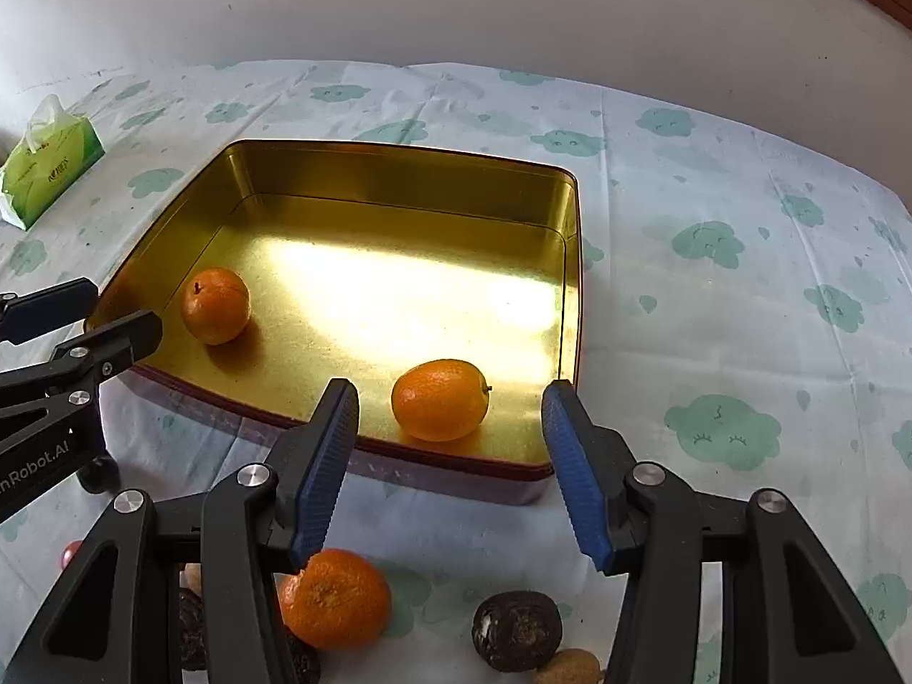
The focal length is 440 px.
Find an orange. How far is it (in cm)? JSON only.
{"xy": [441, 396], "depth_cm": 17.4}
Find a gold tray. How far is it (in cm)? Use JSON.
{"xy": [377, 260], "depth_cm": 26.6}
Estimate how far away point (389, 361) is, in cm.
21.9
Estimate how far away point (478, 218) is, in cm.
28.9
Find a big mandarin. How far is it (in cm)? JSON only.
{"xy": [218, 302], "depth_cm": 20.6}
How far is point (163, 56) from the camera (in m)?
0.691
